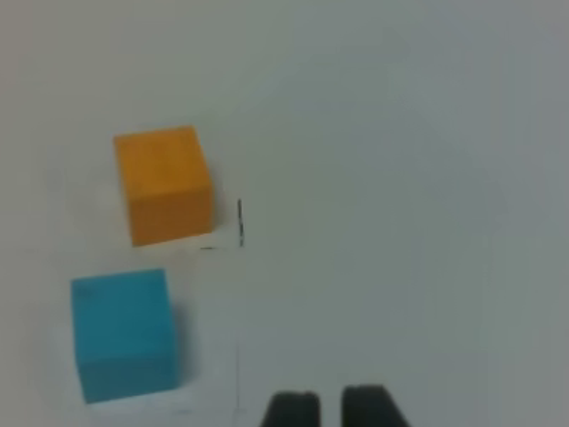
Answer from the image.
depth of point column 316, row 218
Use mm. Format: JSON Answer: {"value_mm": 447}
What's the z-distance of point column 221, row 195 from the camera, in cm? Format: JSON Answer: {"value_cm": 45.3}
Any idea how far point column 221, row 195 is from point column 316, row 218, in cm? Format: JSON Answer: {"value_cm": 5.2}
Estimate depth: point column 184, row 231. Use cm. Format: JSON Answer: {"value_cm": 42.9}
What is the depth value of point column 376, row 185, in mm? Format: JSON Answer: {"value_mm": 463}
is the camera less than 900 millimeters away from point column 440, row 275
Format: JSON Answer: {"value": true}
